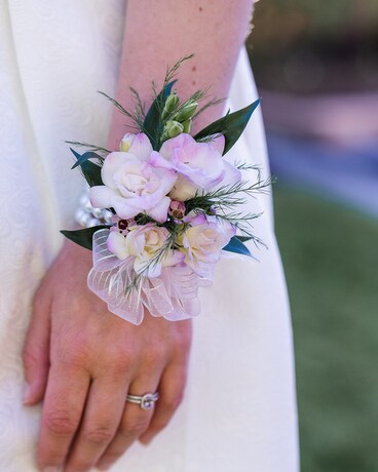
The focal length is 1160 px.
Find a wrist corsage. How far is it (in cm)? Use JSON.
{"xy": [164, 206], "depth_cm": 65.6}
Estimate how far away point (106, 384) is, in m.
0.727
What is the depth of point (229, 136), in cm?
69.5
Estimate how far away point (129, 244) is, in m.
0.667
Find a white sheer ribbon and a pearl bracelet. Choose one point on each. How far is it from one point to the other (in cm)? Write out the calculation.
White sheer ribbon: at (150, 290), depth ≈ 68.7 cm
Pearl bracelet: at (91, 213), depth ≈ 74.8 cm
Offset across the image ≈ 6.1 cm
Depth offset = 74.8 - 68.7 = 6.1 cm
Straight-line distance = √(offset across the image² + depth offset²) = √(6.1² + 6.1²) = 8.6 cm
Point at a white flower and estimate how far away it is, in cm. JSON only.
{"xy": [134, 183], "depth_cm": 65.7}
